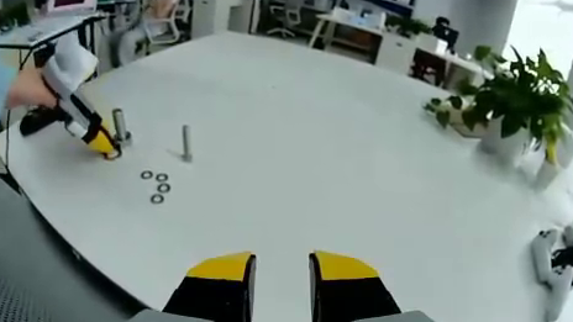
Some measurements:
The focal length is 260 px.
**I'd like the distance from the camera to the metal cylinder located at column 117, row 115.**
The picture puts the metal cylinder located at column 117, row 115 at a depth of 14.8 inches.

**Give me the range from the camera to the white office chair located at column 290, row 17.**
Looking through the camera, the white office chair located at column 290, row 17 is about 181.7 inches away.

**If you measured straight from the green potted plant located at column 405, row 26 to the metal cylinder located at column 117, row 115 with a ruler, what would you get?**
Measured point to point, the green potted plant located at column 405, row 26 and the metal cylinder located at column 117, row 115 are 133.6 inches apart.

